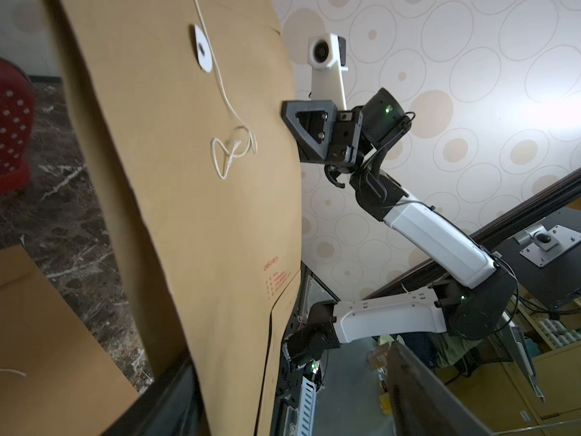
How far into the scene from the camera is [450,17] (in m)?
0.52

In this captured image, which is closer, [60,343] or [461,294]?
[60,343]

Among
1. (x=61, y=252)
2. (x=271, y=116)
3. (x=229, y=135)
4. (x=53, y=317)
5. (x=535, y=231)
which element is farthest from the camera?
(x=535, y=231)

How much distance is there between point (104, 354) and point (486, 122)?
2.828 feet

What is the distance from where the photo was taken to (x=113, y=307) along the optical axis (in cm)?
36.8

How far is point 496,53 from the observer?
533mm

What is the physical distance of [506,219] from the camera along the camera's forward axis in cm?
65.0

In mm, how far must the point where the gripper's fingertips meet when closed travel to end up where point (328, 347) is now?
459

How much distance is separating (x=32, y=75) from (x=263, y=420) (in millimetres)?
756

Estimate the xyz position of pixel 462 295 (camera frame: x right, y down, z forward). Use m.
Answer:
(0.273, 0.115, 0.381)

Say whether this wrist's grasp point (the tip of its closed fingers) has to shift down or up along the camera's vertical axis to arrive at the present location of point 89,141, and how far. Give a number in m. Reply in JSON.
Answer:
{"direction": "up", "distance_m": 0.067}

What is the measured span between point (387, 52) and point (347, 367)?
0.77 meters

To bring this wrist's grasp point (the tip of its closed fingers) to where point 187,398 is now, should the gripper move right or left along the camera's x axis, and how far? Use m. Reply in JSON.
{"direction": "left", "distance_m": 0.036}

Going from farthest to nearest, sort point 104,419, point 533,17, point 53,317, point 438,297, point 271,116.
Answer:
point 533,17, point 438,297, point 53,317, point 104,419, point 271,116

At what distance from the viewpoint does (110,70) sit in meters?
0.06

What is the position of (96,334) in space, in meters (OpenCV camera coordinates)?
(-0.264, 0.148, 0.335)

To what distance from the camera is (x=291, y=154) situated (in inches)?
10.32

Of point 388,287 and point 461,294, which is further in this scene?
point 388,287

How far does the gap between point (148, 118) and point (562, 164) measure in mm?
889

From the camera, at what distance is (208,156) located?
0.11 metres

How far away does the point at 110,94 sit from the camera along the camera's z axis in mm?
61

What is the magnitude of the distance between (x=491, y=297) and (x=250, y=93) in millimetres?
423

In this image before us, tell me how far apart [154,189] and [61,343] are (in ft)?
1.21

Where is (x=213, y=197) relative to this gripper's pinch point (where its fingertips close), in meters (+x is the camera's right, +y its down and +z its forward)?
(-0.037, -0.059, 0.016)

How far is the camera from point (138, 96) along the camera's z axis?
0.227 feet

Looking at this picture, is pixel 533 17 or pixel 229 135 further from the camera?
pixel 533 17

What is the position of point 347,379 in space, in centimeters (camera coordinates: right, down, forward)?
(15.2, 40.5, 64.9)
